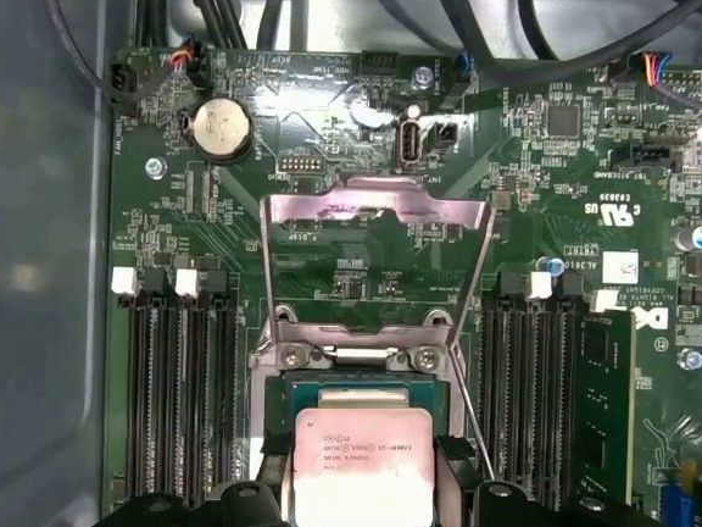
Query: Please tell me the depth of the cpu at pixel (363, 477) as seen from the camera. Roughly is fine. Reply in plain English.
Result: 6 inches, roughly.
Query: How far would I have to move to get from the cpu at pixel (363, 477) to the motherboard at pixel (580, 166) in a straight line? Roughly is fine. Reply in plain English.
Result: 5 inches
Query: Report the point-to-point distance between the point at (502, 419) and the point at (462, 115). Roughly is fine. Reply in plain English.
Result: approx 4 inches
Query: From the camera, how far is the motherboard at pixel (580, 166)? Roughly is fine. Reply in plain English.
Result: Depth: 7 inches.
